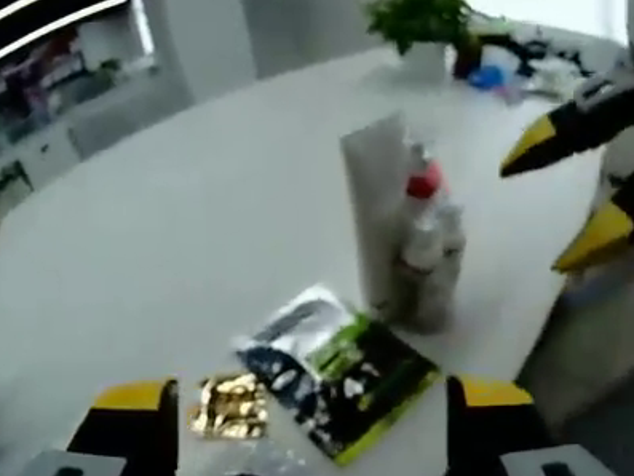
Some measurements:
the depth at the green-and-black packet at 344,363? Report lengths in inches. That's 11 in.
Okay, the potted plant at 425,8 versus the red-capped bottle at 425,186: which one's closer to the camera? That's the red-capped bottle.
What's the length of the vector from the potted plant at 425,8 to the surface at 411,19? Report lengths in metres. Estimated: 0.08 m.
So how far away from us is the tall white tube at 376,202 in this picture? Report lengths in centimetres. Roughly 22 cm.
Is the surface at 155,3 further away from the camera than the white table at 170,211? yes
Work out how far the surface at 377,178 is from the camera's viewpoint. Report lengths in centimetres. Depth: 21 cm.
